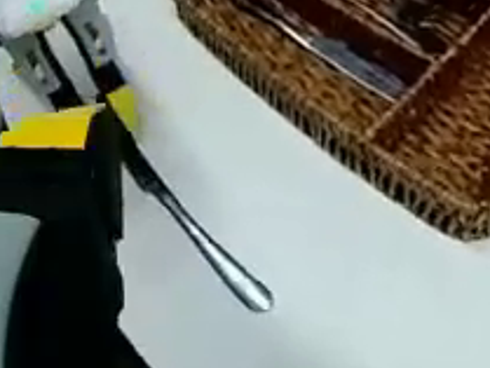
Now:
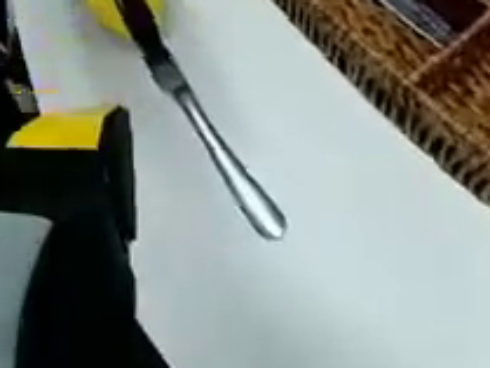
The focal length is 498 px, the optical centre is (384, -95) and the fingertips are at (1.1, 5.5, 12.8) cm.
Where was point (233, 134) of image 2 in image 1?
[212, 219]
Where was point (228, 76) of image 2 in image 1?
[201, 160]
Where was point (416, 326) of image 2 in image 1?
[401, 358]
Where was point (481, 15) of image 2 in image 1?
[426, 70]
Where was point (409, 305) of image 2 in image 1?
[392, 340]
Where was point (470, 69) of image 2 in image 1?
[424, 118]
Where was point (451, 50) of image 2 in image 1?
[402, 104]
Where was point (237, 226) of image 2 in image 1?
[228, 302]
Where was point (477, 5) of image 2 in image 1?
[420, 61]
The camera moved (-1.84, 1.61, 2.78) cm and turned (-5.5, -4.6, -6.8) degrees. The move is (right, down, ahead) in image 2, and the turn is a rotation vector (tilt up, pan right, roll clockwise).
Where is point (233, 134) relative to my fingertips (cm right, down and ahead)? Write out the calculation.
Match in image 1: (212, 219)
Lens distortion: too large to triangulate
Estimated depth: about 28.2 cm
Right of the camera: about -9.6 cm
Down from the camera: about 14.6 cm
Offset = (right, down, depth) - fingertips = (-9.6, 14.6, 28.2) - (1.1, 5.5, 12.8) = (-10.7, 9.1, 15.4) cm
Between the fingers? no
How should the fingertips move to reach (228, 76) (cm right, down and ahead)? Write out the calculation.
Match in image 1: (201, 160)
Lens distortion: too large to triangulate
Estimated depth: about 31.8 cm
Right of the camera: about -10.8 cm
Down from the camera: about 11.9 cm
Offset = (right, down, depth) - fingertips = (-10.8, 11.9, 31.8) - (1.1, 5.5, 12.8) = (-11.9, 6.4, 19.0) cm
Between the fingers? no
